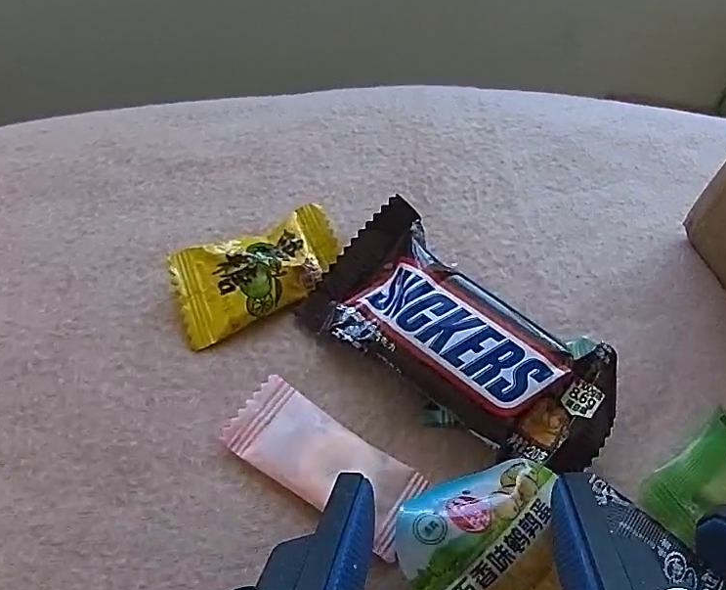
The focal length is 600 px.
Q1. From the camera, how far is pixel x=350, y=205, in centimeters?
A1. 18.8cm

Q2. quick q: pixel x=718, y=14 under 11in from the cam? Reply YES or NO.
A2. NO

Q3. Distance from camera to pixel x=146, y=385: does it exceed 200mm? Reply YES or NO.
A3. NO

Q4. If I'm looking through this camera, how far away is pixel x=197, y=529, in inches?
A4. 4.9in

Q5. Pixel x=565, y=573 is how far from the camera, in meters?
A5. 0.093m

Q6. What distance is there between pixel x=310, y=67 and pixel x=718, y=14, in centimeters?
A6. 54.1cm

